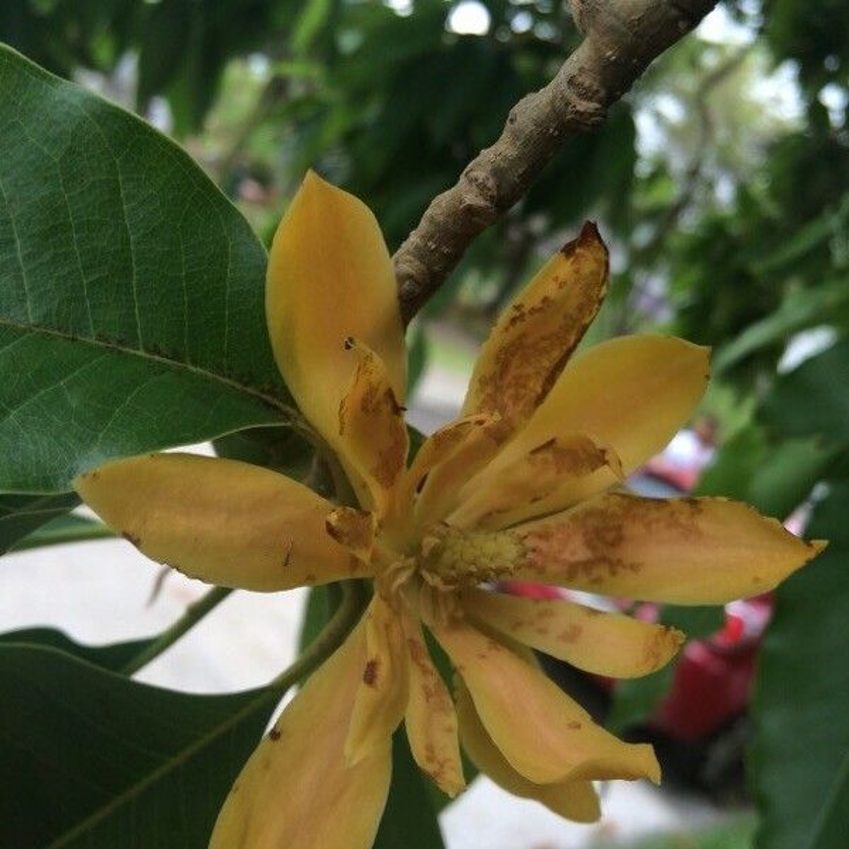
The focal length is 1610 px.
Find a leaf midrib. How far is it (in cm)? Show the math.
Location: (167, 769)
Edge pixels: (48, 848), (280, 692)
Size in pixels = √((280 − 48)² + (848 − 692)²) = 280 px
Actual size ≈ 3.3 cm
Depth = focal length × actual size ÷ size in pixels = 1610 × 3.3 ÷ 280 = 19.0 cm
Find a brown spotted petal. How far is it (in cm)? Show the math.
Location: (661, 549)
Edge pixels: (517, 538), (817, 552)
Size in pixels = √((817 − 517)² + (552 − 538)²) = 300 px
Actual size ≈ 3.5 cm
Depth = focal length × actual size ÷ size in pixels = 1610 × 3.5 ÷ 300 = 18.8 cm
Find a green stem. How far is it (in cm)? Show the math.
Location: (177, 628)
Edge pixels: (122, 674), (228, 587)
Size in pixels = √((228 − 122)² + (674 − 587)²) = 137 px
Actual size ≈ 1.8 cm
Depth = focal length × actual size ÷ size in pixels = 1610 × 1.8 ÷ 137 = 21.2 cm
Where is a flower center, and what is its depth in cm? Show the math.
Location: (467, 556)
Edge pixels: (418, 558), (521, 553)
Size in pixels = √((521 − 418)² + (558 − 553)²) = 103 px
Actual size ≈ 1.2 cm
Depth = focal length × actual size ÷ size in pixels = 1610 × 1.2 ÷ 103 = 18.8 cm
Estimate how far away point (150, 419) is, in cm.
18.0
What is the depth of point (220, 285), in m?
0.185
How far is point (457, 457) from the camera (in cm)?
18.6
